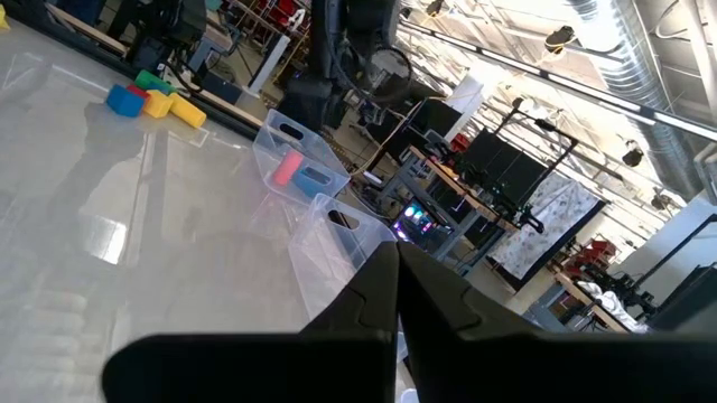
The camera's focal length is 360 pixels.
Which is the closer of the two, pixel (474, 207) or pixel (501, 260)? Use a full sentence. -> Comparing pixel (474, 207) with pixel (501, 260), the nearer to the camera is pixel (474, 207).
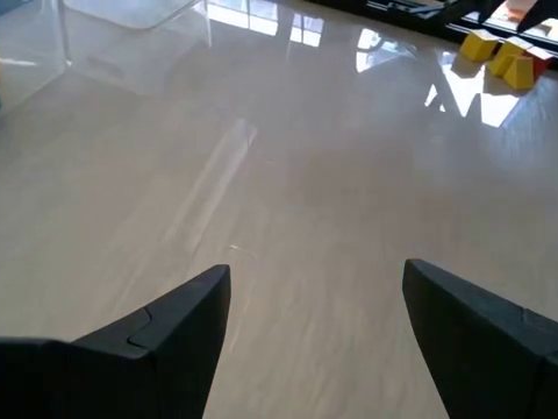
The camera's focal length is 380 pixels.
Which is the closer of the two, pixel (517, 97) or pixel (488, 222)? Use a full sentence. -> Comparing pixel (517, 97) with pixel (488, 222), the nearer to the camera is pixel (488, 222).
